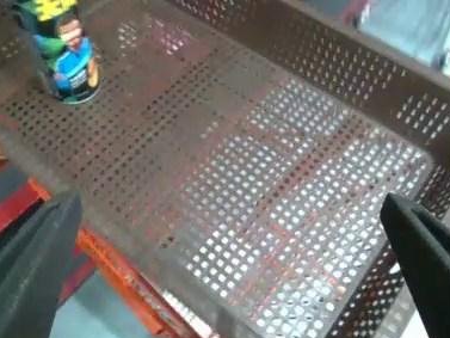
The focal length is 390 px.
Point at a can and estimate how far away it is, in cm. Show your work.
Position in the image: (61, 47)
Edge pixels: (33, 56), (88, 35)
Span in pixels = √((88 − 33)² + (56 − 35)²) = 59 px
Real span ≈ 6.2 cm
Distance from the camera = focal length × real span ÷ span in pixels = 390 × 6.2 ÷ 59 = 41.0 cm
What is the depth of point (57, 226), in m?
0.101
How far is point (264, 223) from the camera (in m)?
0.422
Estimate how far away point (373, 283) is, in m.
0.372
